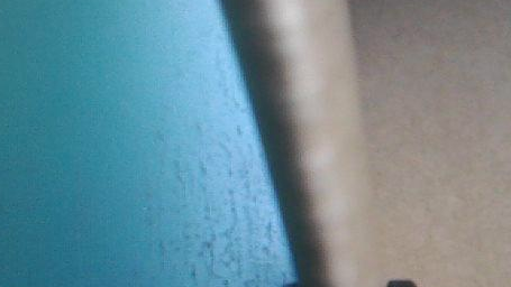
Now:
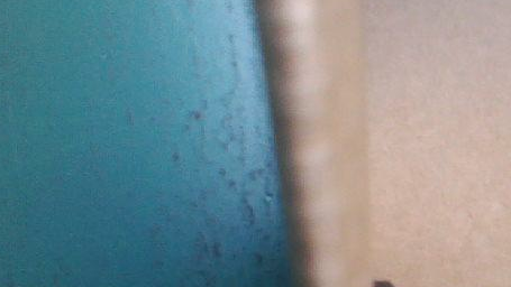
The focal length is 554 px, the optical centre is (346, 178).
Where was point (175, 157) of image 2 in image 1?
[193, 273]
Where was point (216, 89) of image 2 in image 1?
[221, 226]
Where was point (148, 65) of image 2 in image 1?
[176, 212]
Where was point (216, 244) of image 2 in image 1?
out of view
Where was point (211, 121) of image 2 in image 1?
[218, 247]
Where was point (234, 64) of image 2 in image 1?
[233, 209]
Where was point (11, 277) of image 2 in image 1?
out of view
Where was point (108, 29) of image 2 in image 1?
[149, 190]
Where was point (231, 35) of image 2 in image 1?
[232, 191]
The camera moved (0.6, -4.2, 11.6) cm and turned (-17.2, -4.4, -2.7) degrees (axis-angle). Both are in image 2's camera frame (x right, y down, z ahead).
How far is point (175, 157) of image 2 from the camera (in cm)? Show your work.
Match in image 1: (193, 273)
Lens distortion: small
With the camera's turn undone = (193, 273) rotated by (17.2, 4.4, 2.7) degrees = (238, 99)
Shift in x = 238 - 175 = 63 px
Pixels from centre = 238 - 346 = -108 px
Depth = (focal length * move right - pixels from centre * move ahead) / shift = (554 * 0.6 - (-108) * 11.6) / 63 = (332.4 - (-1252.8)) / 63 = 1585.2 / 63 = 25.2 cm
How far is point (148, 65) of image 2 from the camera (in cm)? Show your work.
Match in image 1: (176, 212)
Lens distortion: small
With the camera's turn undone = (176, 212) rotated by (17.2, 4.4, 2.7) degrees = (220, 37)
Shift in x = 220 - 148 = 72 px
Pixels from centre = 220 - 346 = -126 px
Depth = (focal length * move right - pixels from centre * move ahead) / shift = (554 * 0.6 - (-126) * 11.6) / 72 = (332.4 - (-1461.6)) / 72 = 1794 / 72 = 24.9 cm
